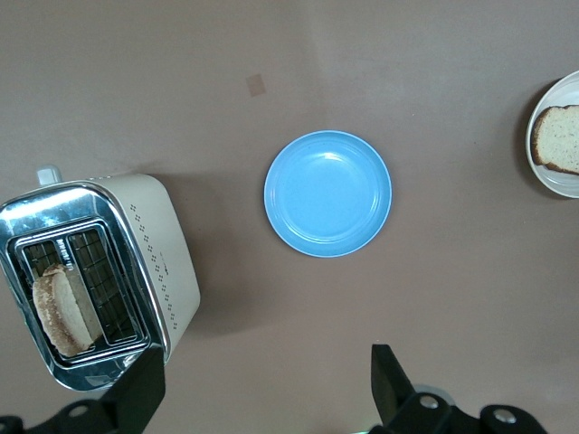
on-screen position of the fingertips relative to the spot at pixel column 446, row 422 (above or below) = Above.
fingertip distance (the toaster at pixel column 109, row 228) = 302 mm.
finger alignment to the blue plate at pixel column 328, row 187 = 67 mm right, 80 mm up.
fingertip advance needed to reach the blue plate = 403 mm.
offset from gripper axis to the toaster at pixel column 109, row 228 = 194 mm left, 34 mm up.
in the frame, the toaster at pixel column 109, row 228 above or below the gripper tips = Above.
